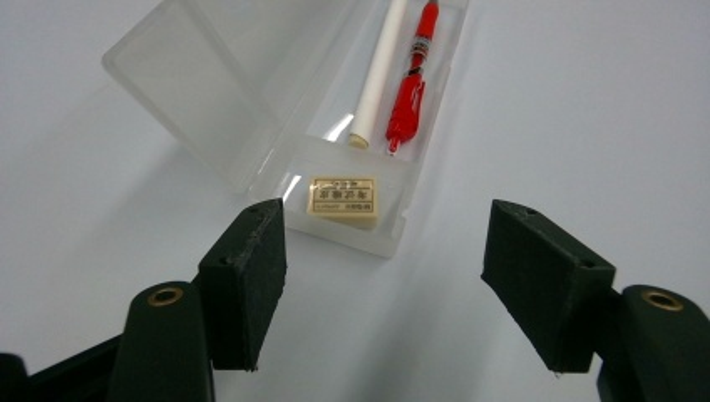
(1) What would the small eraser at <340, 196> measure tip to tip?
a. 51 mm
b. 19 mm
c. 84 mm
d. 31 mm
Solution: d
